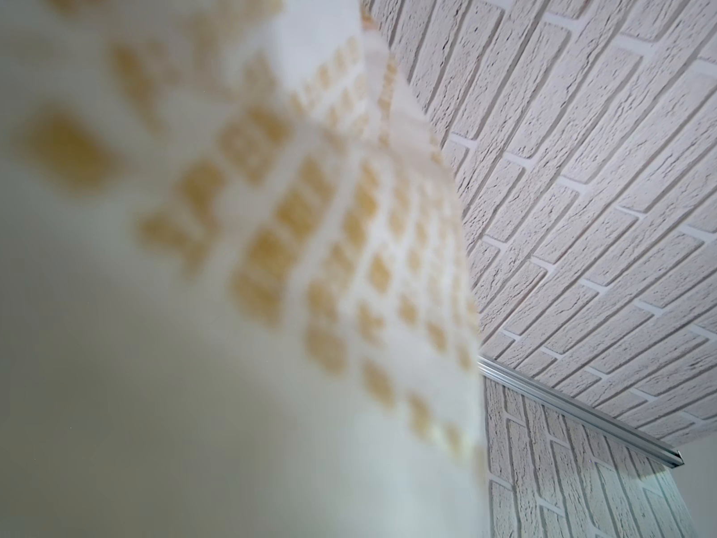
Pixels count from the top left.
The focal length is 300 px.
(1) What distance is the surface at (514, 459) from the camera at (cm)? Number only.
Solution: 62.3
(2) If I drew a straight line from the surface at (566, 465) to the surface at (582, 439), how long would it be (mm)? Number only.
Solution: 91
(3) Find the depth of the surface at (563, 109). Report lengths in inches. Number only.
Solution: 19.2
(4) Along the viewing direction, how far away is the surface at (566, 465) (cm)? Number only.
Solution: 64.5
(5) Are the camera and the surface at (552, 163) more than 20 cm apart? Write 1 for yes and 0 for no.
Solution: 1
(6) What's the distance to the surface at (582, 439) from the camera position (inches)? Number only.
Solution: 27.6
